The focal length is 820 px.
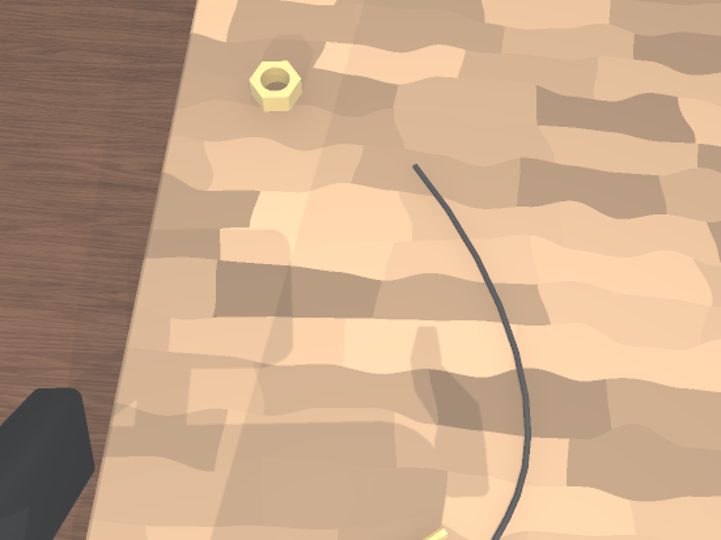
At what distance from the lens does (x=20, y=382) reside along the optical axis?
1.043 m

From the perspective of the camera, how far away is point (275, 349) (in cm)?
42.1

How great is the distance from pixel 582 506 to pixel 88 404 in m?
0.780

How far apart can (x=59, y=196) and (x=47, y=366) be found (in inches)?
9.66

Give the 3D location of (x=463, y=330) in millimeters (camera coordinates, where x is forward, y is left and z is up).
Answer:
(426, -54, -31)

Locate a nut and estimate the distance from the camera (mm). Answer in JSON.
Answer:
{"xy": [275, 75], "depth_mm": 484}

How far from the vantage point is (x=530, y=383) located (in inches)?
16.30

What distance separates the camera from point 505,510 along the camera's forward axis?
388mm

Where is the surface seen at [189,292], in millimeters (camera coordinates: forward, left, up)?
(433, 89, -12)

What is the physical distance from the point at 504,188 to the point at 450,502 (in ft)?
0.575

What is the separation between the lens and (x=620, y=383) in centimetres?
41.4

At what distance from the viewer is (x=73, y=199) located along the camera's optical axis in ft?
3.776

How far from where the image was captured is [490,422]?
15.97 inches

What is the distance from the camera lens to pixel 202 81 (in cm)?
49.0
